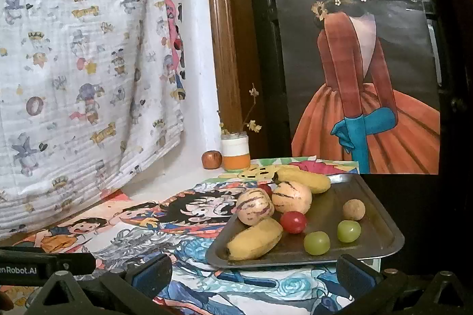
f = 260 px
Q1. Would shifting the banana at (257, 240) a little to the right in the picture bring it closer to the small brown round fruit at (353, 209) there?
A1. Yes.

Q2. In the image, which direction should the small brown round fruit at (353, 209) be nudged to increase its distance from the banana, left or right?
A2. Right.

